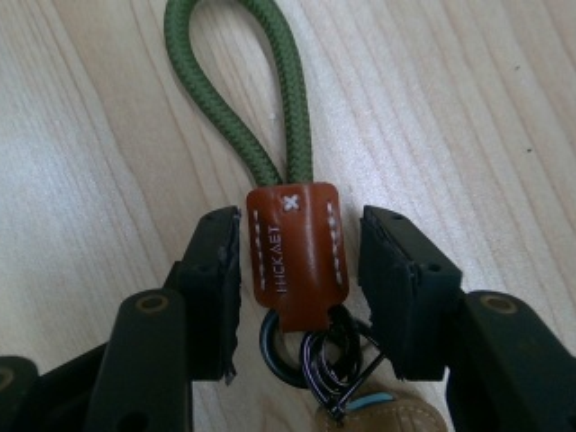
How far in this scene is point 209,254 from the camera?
0.073 m

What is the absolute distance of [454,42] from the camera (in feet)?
0.378

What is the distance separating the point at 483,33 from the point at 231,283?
0.102 meters

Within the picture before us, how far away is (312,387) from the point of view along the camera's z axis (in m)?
0.107

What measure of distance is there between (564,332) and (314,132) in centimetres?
9.2

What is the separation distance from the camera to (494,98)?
0.378ft

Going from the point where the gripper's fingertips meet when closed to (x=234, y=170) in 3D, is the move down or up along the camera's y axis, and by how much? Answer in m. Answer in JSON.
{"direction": "up", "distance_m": 0.020}

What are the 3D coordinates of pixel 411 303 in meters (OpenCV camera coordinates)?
(0.022, 0.016, 0.072)

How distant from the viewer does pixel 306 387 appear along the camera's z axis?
0.110m

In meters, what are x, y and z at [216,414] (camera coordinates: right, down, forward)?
(-0.021, 0.059, 0.114)

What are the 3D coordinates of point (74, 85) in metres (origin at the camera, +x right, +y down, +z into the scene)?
(-0.064, -0.039, 0.114)

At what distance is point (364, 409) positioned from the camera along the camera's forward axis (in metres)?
0.108

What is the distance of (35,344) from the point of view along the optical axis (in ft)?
0.371

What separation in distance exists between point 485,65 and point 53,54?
0.419 feet

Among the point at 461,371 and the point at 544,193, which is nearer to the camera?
the point at 461,371

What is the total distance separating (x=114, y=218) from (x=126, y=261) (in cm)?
1.3

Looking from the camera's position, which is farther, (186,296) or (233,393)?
(233,393)

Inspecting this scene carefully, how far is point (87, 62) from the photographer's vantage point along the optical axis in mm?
114

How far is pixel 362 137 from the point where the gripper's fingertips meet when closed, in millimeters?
35

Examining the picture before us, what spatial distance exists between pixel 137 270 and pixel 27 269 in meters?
0.034

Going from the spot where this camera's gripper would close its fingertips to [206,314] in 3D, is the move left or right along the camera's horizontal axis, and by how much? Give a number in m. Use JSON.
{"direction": "left", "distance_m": 0.017}

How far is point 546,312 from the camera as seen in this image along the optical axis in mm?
115

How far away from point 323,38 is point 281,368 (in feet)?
0.314

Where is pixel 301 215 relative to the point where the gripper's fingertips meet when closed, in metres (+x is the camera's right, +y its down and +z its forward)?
(0.001, -0.007, -0.011)

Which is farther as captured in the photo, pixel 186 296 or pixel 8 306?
pixel 8 306
